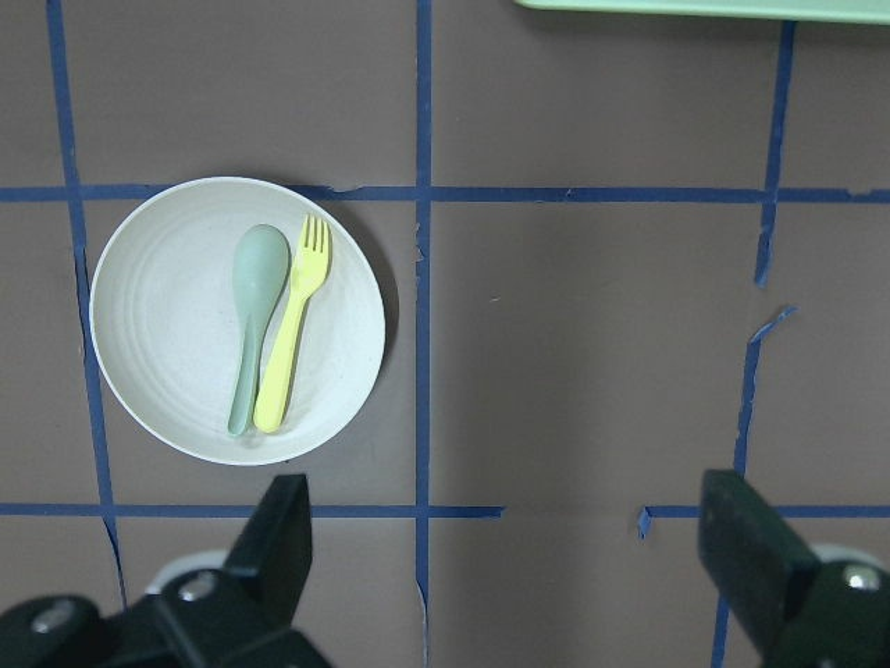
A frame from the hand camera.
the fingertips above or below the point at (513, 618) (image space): Above.
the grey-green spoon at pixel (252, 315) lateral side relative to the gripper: Left.
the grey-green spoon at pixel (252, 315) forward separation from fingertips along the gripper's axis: 29.1 cm.
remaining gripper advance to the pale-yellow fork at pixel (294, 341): 29.3 cm.
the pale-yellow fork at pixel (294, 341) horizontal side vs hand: Left.
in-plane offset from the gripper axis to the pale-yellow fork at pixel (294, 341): Left by 13.2 cm / down by 2.9 cm.
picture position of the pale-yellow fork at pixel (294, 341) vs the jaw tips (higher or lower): Higher.
